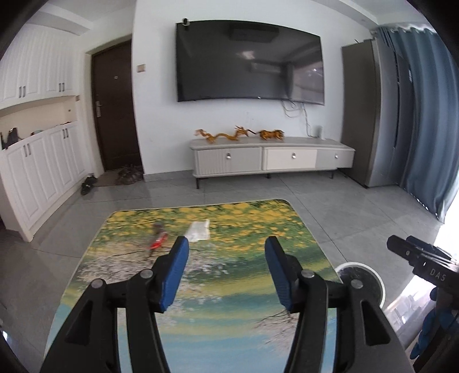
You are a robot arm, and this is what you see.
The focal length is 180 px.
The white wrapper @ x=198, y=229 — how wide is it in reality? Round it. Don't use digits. Six centimetres
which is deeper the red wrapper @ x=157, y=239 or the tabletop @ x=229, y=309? The red wrapper
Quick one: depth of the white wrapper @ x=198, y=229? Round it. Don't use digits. Forty-two centimetres
